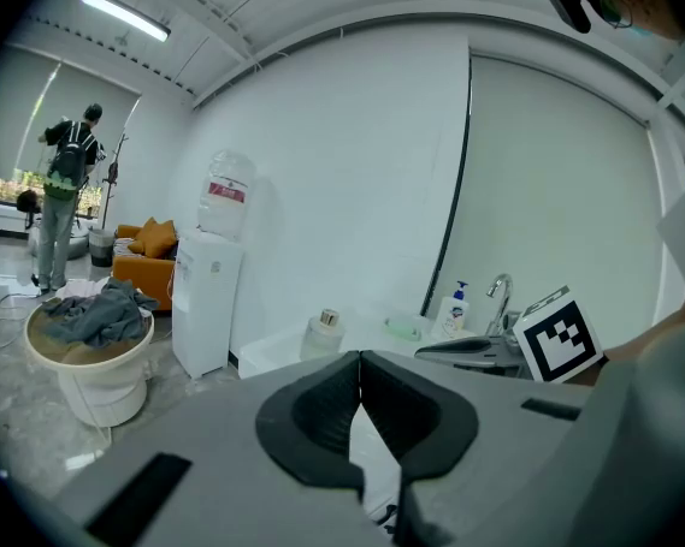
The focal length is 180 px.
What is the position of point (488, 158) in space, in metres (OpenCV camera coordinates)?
(0.705, -0.561, 0.631)

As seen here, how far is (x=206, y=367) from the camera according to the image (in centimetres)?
96.4

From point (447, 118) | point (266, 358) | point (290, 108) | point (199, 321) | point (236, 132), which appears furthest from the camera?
point (236, 132)

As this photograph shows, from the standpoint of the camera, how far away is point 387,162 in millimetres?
675

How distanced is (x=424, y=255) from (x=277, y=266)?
2.302ft

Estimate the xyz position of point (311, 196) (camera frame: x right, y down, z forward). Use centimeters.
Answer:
(-15.6, -37.5, 83.9)

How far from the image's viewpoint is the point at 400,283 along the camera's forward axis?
65.3cm

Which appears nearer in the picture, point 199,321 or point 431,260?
point 431,260

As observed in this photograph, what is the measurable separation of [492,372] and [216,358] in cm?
140.7

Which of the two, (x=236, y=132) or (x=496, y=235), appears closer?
(x=496, y=235)

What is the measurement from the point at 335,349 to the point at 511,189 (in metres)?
0.987

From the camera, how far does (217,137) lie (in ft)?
4.714

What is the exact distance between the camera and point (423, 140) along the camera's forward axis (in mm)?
607

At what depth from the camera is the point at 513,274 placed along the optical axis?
602 mm

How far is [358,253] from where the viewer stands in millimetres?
727

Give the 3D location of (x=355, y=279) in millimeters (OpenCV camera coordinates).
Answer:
(53, 25, 730)

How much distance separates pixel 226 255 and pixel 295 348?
0.849 metres

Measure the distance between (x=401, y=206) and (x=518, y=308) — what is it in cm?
68.4

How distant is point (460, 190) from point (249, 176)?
113.2 centimetres

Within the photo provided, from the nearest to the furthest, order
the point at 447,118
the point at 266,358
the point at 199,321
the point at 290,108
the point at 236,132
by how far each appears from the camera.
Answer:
the point at 266,358 < the point at 447,118 < the point at 199,321 < the point at 290,108 < the point at 236,132

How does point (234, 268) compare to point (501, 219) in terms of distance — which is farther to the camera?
point (234, 268)

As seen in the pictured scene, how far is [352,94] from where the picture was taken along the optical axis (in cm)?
75.8

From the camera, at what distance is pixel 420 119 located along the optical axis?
606 mm
